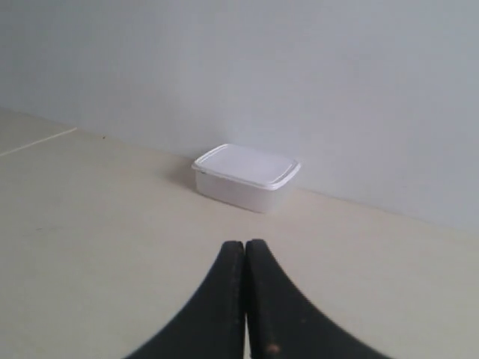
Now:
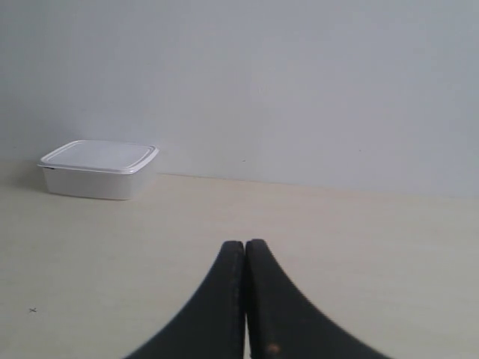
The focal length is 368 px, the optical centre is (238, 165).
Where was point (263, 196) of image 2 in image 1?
[412, 235]
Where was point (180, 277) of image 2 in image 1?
hidden
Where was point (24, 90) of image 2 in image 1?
[186, 94]
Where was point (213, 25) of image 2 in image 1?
[384, 44]
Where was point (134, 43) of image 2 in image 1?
[294, 58]
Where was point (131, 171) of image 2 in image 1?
[273, 187]
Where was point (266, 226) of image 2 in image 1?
[416, 276]
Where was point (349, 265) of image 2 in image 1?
out of view
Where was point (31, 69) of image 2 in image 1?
[194, 76]
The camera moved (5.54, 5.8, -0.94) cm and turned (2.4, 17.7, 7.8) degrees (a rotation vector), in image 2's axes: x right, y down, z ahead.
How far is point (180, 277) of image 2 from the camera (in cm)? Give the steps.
Match in image 1: hidden, so can't triangulate
Depth by eye: about 46.6 cm
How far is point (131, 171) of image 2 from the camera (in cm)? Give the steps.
Match in image 1: (273, 187)
Lens distortion: small
With the camera's turn undone = (273, 187) rotated by (-2.4, -17.7, -7.8) degrees = (162, 206)
Shift in y = 206 - 171 = 35 px
Pixels from centre = 206 - 165 = 41 px
Depth = (focal length * move down - pixels from centre * move ahead) / shift = (368 * 5.8 - 41 * (-0.94)) / 35 = (2134.4 - (-38.54)) / 35 = 2172.94 / 35 = 62.1 cm
